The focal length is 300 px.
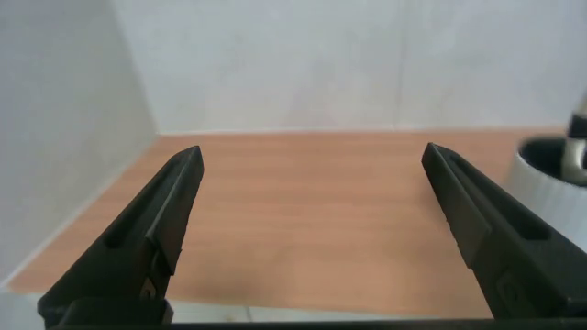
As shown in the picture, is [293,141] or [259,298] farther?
[293,141]

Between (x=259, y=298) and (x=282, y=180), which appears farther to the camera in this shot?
(x=282, y=180)

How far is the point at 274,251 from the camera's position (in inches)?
21.86

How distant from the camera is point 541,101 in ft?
2.686

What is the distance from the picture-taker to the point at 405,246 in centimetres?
54.2

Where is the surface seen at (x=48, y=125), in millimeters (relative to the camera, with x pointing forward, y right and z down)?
(615, -505, -90)

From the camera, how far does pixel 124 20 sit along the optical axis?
2.636ft

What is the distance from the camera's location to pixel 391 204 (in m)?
0.630

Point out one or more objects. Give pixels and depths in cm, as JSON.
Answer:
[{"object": "holder", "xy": [550, 183], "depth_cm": 34.9}]

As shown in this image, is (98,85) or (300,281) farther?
(98,85)

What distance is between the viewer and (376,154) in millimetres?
792

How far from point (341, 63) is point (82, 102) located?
651mm

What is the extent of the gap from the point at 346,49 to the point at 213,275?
0.633m

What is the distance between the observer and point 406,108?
86.7cm

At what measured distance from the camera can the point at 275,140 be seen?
2.927 ft

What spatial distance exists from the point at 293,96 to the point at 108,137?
0.512 m

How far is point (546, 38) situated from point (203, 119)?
3.115ft

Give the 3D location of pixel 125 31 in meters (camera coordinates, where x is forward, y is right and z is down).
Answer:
(0.818, -0.459, -0.377)
